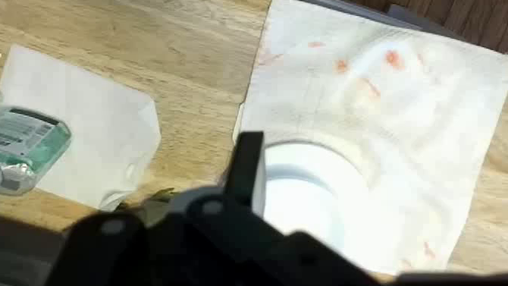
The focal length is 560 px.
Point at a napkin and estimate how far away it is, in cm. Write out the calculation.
Position in the image: (370, 89)
Edge pixels: (242, 109), (478, 172)
Size in the image = sqrt((478 - 242)^2 + (172 - 109)^2) = 244 px
True size: about 26.9 cm
Depth = focal length * true size / size in the image = 560 * 26.9 / 244 = 61.7 cm
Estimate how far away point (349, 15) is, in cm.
55.9
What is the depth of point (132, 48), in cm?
56.2
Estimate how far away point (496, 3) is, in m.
1.53
